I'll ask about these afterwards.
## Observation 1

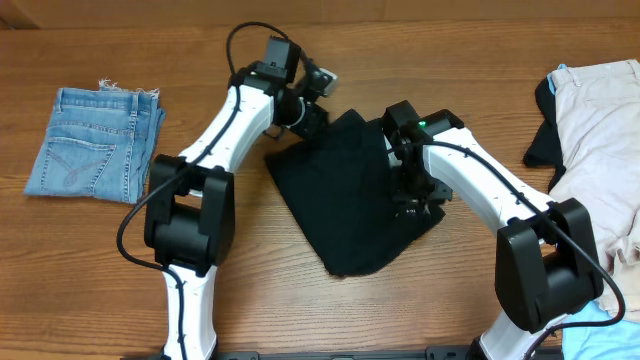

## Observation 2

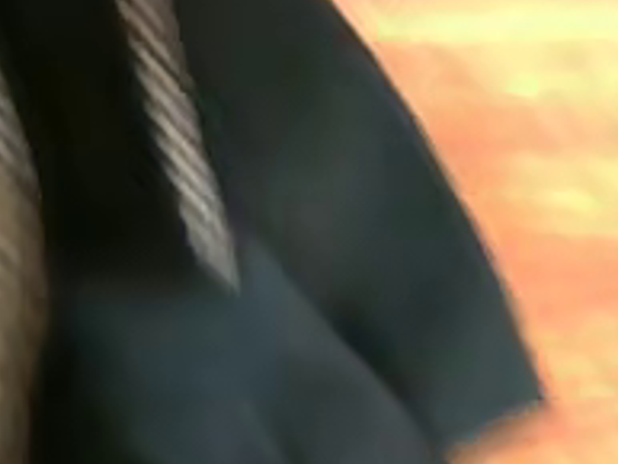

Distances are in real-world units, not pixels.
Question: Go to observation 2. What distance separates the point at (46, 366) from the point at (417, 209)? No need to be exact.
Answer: Approximately 2 in.

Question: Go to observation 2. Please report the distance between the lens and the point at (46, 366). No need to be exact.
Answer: I'd say 5 in.

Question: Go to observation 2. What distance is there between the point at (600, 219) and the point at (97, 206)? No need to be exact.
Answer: It's about 3 in.

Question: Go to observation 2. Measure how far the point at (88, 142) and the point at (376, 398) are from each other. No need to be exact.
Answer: It comes to 2 in.

